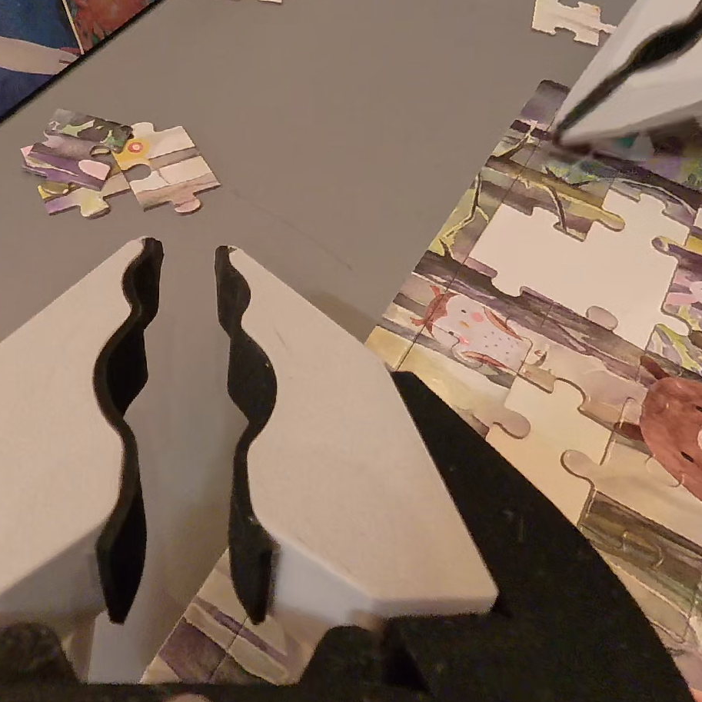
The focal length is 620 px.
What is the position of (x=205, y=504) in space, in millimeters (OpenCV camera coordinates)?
(-41, 42, 169)

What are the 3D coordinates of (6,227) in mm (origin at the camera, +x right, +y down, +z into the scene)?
(-119, -43, 190)

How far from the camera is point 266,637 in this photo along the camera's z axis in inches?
6.23

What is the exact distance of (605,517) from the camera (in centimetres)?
20.2

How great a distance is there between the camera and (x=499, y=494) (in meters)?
0.084

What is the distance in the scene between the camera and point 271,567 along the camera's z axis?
2.88 inches

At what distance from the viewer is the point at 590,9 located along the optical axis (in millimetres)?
336

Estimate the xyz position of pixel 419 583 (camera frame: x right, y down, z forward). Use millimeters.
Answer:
(6, 24, 71)

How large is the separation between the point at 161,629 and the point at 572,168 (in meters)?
0.230

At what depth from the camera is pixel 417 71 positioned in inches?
11.15

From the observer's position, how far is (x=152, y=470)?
0.553 feet

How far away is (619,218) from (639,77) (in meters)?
0.051

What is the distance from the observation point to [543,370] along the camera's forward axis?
8.70 inches

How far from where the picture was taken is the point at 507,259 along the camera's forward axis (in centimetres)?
24.1
